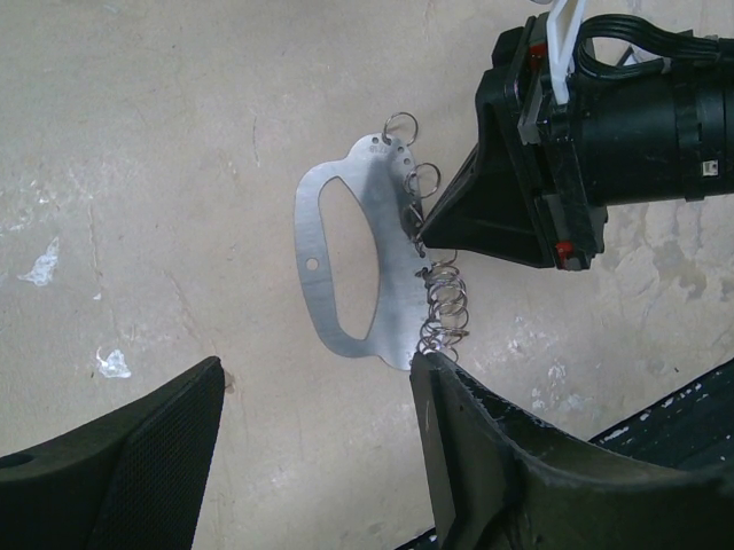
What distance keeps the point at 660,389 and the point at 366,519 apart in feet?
0.729

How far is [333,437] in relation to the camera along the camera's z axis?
1.001ft

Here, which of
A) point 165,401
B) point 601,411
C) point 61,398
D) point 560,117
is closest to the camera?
point 165,401

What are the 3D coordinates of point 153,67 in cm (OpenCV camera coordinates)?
(-13.0, -12.6, 29.4)

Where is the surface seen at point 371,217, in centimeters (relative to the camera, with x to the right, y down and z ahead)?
(0.2, -3.7, 31.4)

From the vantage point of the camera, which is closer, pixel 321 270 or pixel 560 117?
pixel 560 117

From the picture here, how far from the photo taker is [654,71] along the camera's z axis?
18.5cm

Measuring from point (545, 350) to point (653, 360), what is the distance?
3.25 inches

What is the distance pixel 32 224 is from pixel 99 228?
37 mm

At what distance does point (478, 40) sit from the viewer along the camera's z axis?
333 millimetres

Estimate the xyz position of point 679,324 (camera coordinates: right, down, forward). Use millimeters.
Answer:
(221, 35, 352)

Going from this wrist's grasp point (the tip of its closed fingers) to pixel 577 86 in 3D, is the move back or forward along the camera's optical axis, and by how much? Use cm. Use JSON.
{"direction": "forward", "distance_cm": 3.9}

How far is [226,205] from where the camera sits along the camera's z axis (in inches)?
11.76

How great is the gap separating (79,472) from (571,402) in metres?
0.328

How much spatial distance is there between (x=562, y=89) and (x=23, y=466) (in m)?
0.188

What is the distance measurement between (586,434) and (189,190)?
1.002 feet

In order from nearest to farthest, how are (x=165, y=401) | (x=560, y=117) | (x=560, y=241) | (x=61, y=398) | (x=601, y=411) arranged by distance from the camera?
(x=165, y=401), (x=560, y=117), (x=560, y=241), (x=61, y=398), (x=601, y=411)

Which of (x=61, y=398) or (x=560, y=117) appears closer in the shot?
(x=560, y=117)

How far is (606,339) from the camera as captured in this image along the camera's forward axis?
0.341 meters

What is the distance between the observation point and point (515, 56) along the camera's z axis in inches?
7.74

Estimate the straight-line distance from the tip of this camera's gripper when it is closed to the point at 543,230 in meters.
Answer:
0.129

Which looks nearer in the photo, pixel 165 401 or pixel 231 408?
pixel 165 401

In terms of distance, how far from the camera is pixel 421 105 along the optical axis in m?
0.324

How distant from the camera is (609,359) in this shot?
34.1 cm

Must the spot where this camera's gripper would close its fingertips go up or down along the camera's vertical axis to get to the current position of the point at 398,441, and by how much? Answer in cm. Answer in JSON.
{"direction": "down", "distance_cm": 8.0}

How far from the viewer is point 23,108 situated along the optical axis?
0.919 feet

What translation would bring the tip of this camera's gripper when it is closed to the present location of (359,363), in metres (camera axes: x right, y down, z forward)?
(0.007, 0.030, 0.162)
